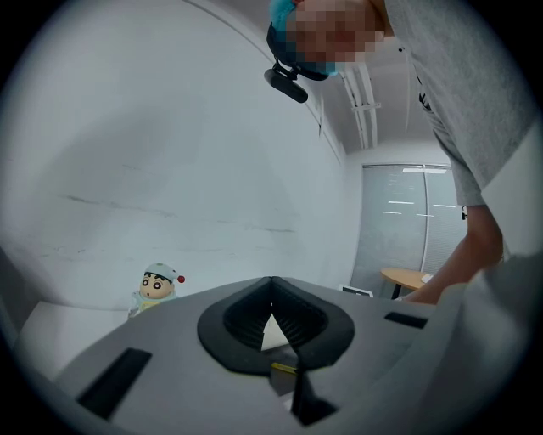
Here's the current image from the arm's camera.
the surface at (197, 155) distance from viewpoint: 36.7 centimeters
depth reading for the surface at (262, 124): 56.1 centimeters
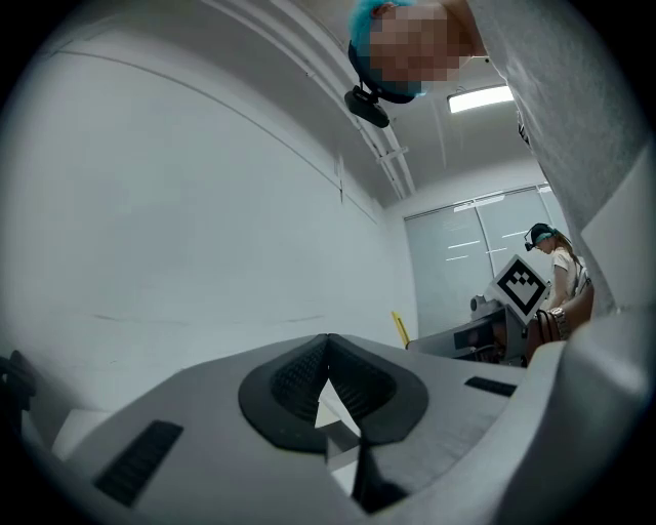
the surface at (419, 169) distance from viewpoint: 211.6 centimeters
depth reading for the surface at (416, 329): 173.0 centimeters
